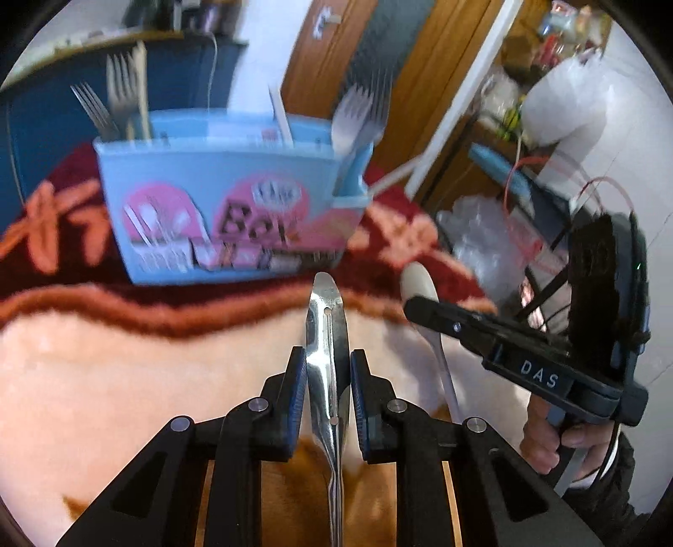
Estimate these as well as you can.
- point 247,423 distance to camera: 7 cm
- distance from point 227,214 to the blue utensil box at 227,198: 1 cm
- measured distance the metal spoon at 327,337 to point 177,123: 17 cm
